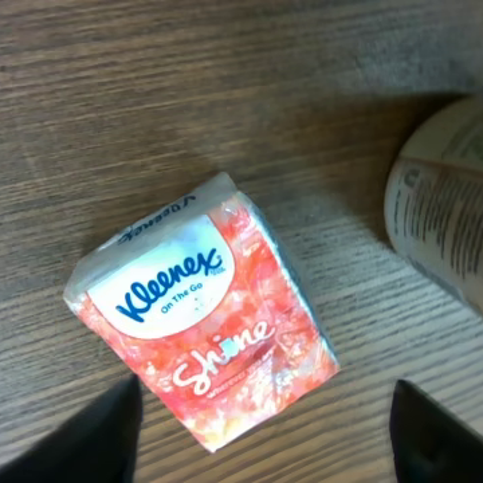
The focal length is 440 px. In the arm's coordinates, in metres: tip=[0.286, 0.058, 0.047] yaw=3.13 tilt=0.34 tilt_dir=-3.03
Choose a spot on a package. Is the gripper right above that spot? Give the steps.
Package: at (184, 293)
Going straight down, the gripper lands at: (226, 321)
Error right in the picture: about -0.011 m
Error up in the picture: about 0.011 m
Picture right, in the arm's axes = (cos(yaw), sin(yaw)) = (cos(3.13), sin(3.13)) = (-1.000, 0.012)
Picture up, in the arm's axes = (-sin(yaw), cos(yaw)) = (-0.012, -1.000)
Move = error right * picture right + error up * picture up = -0.011 * (-1.000, 0.012) + 0.011 * (-0.012, -1.000) = (0.011, -0.011) m
Goal = tip + move = (0.286, 0.058) + (0.011, -0.011) = (0.297, 0.047) m
Distance to move = sqrt(0.011^2 + (-0.011)^2) = 0.016 m
Lined up (within 0.02 m)? 0.016 < 0.02, so yes
